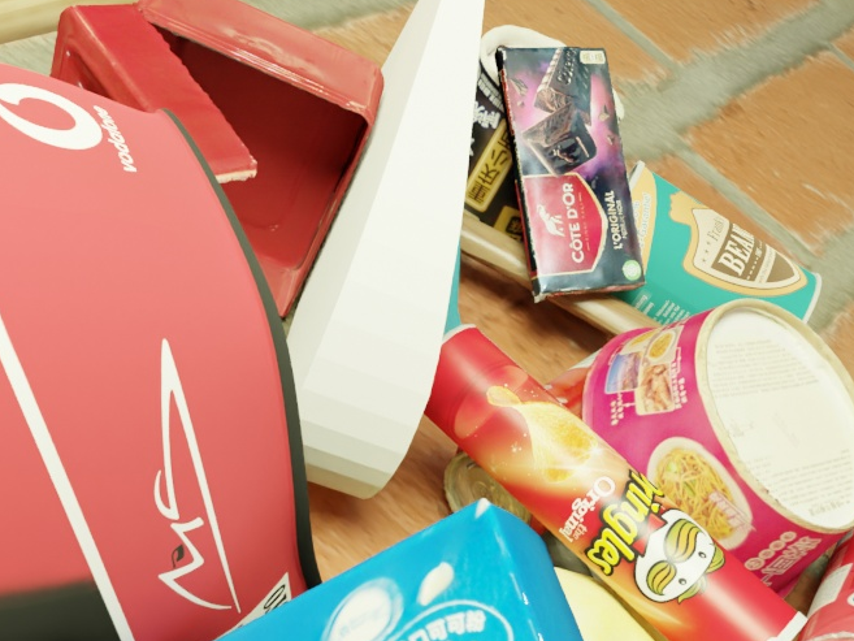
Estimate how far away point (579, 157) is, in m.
0.717
